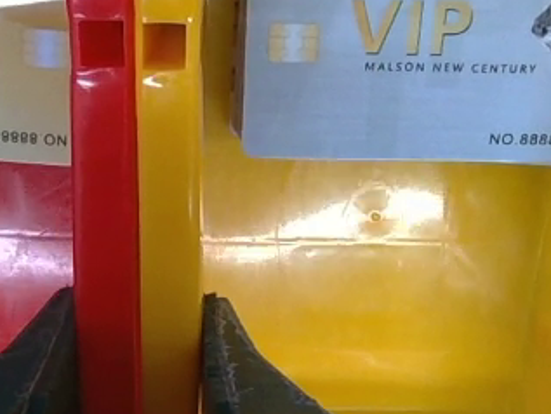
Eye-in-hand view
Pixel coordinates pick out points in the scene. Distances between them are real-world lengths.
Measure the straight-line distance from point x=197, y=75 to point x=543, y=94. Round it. Straight line: 9 centimeters.
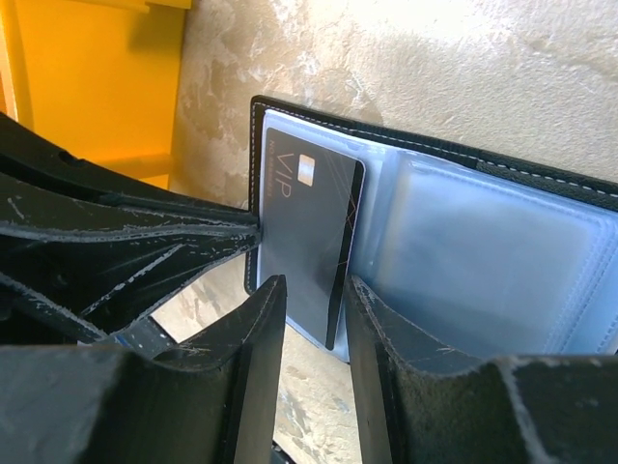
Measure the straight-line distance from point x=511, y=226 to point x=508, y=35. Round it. Straight line: 5 centimeters.
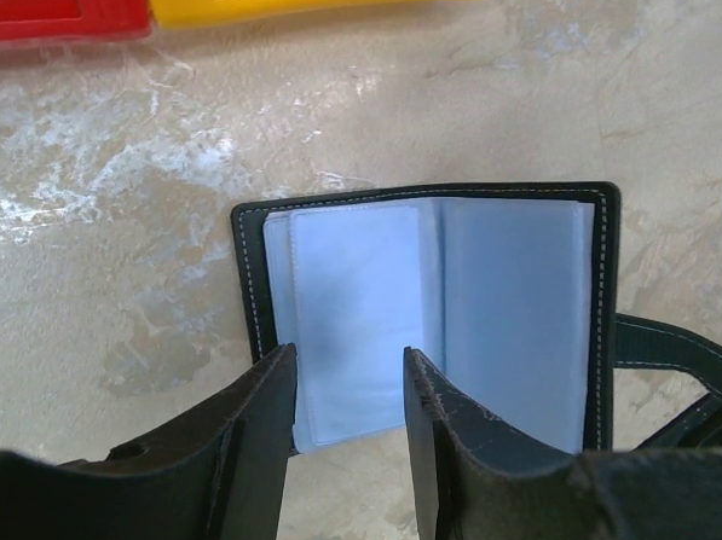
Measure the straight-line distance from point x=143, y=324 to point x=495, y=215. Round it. Straight line: 13 centimeters.
